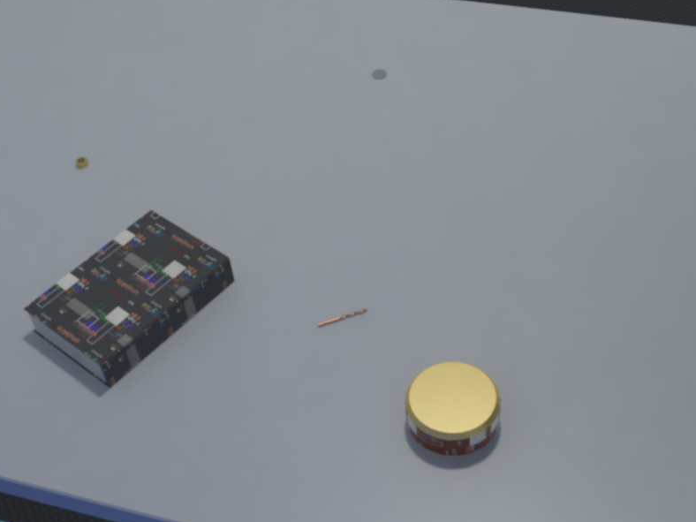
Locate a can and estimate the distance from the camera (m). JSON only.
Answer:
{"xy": [452, 408], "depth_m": 0.977}

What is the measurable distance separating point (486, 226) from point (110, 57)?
571mm

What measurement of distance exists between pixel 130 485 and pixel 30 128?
1.789ft

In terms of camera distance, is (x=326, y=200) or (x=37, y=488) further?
(x=326, y=200)

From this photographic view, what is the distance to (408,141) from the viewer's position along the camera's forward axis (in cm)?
127.8

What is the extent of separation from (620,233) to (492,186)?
0.15 metres

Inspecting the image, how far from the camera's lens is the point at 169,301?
3.575ft

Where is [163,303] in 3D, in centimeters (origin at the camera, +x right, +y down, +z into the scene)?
(-18.1, 4.2, 108.8)

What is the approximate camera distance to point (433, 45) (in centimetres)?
140.0

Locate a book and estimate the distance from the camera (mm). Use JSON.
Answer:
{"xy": [130, 297], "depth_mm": 1098}

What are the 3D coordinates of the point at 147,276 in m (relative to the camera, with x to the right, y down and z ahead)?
(-0.201, 0.015, 1.116)

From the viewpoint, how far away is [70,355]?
1096mm

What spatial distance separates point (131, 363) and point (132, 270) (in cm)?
10.2

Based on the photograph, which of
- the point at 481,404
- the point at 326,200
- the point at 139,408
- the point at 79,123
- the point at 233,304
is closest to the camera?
the point at 481,404

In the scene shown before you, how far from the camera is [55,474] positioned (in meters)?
1.00

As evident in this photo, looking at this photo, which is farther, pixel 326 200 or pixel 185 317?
pixel 326 200

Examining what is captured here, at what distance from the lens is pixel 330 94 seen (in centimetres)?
134.8

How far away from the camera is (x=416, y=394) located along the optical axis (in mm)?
991

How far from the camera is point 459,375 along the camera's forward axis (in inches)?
39.40
